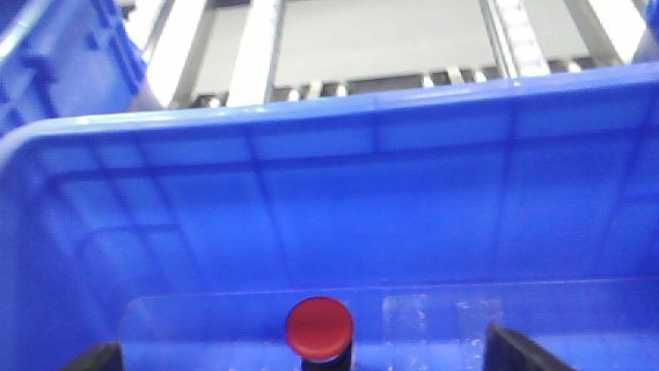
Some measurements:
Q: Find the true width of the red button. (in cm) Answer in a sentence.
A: The breadth of the red button is about 3.6 centimeters.
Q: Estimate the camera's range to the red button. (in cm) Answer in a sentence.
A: The red button sits 30.5 centimeters from the camera.
